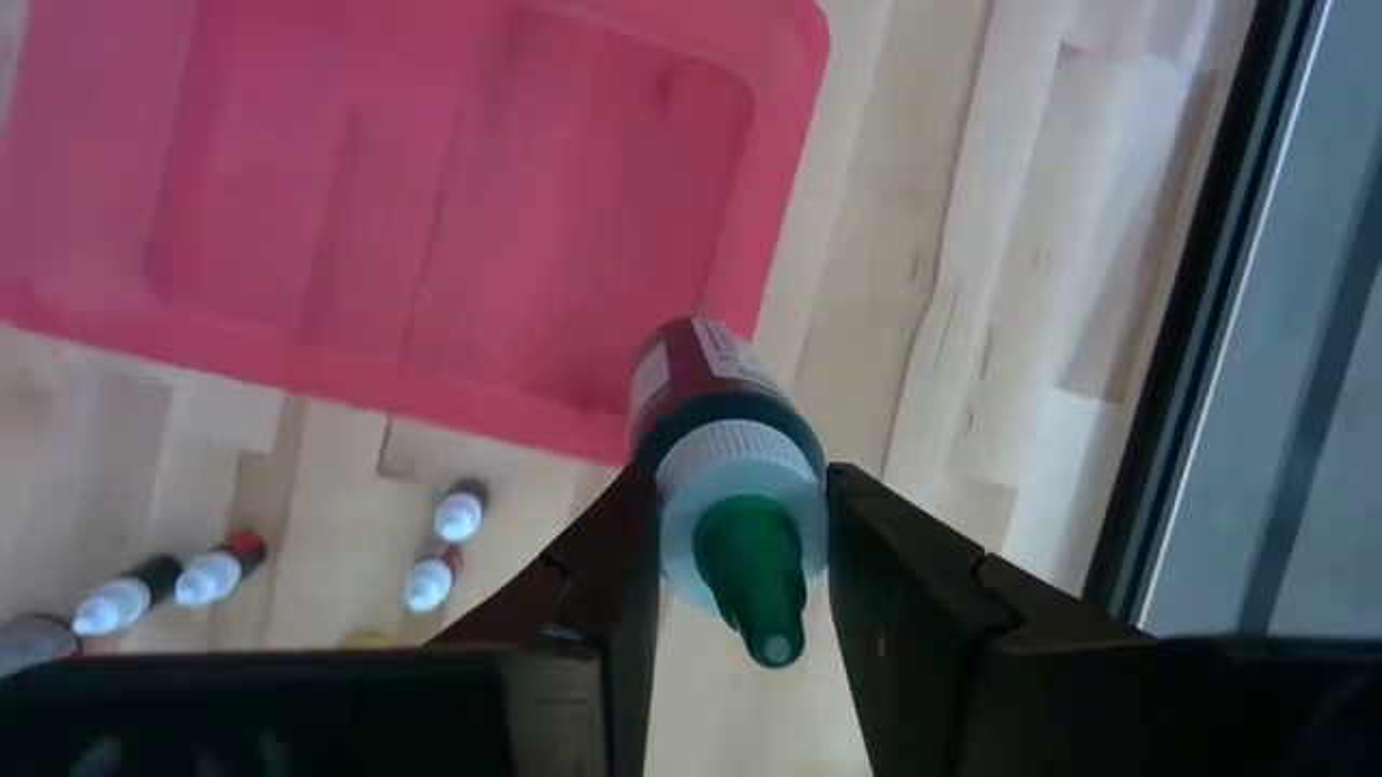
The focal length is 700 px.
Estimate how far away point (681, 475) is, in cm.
9.7
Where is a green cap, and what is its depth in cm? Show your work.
Position in the image: (746, 542)
Edge pixels: (717, 601), (800, 559)
Size in pixels = sqrt((800 - 717)**2 + (601 - 559)**2) = 93 px
Actual size ~ 1.2 cm
Distance from the camera = focal length * actual size / size in pixels = 700 * 1.2 / 93 = 9.0 cm
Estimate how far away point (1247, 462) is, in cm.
36.1
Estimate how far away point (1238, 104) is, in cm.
35.1
